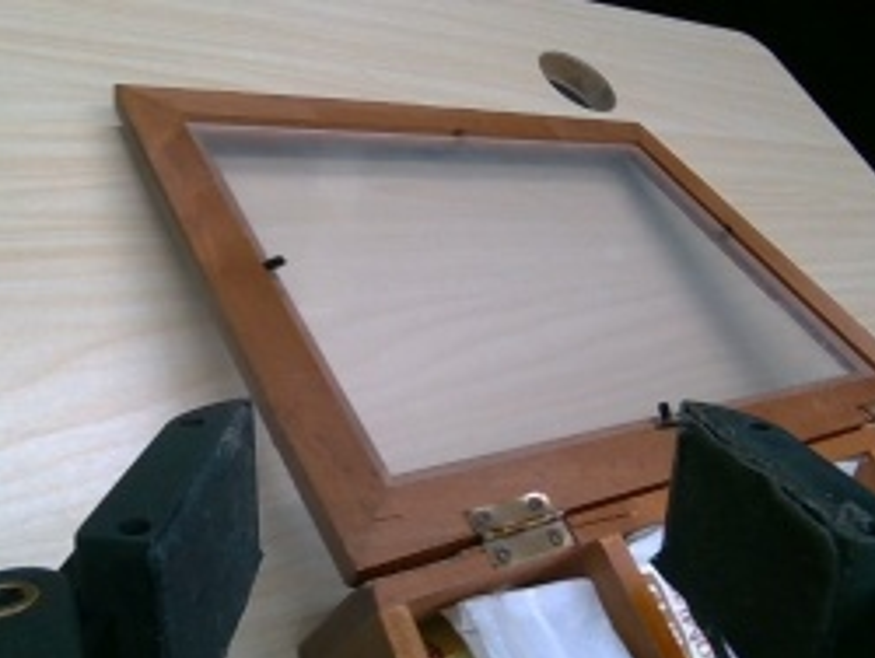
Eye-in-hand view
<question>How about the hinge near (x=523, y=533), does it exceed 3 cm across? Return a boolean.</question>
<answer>false</answer>
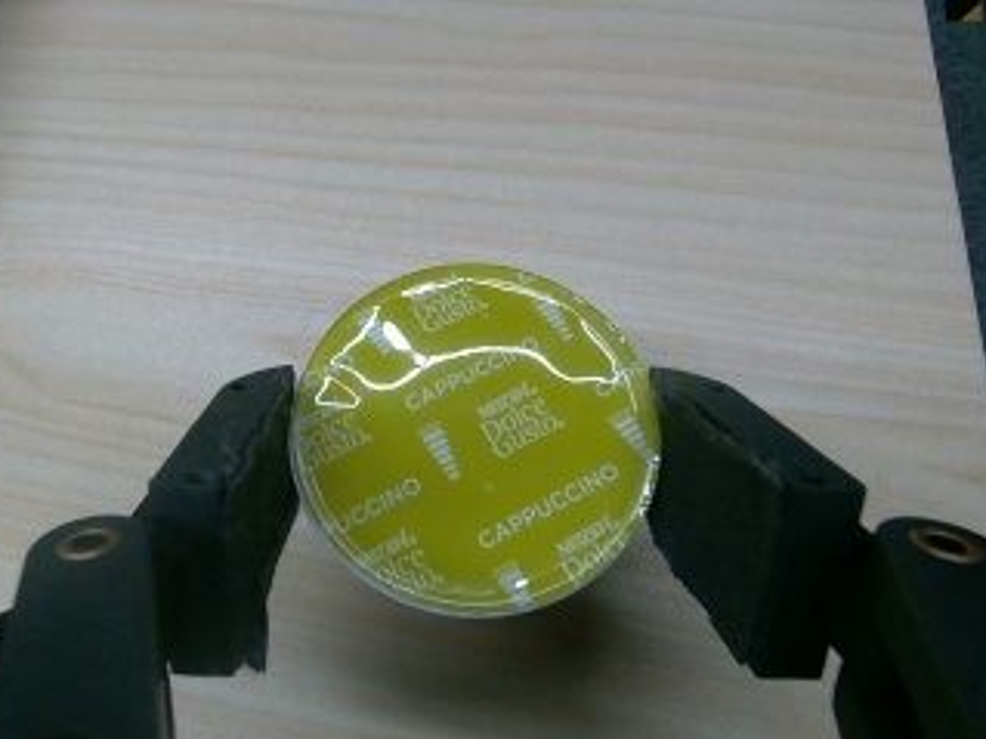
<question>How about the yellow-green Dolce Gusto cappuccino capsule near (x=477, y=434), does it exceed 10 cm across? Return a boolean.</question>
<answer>false</answer>
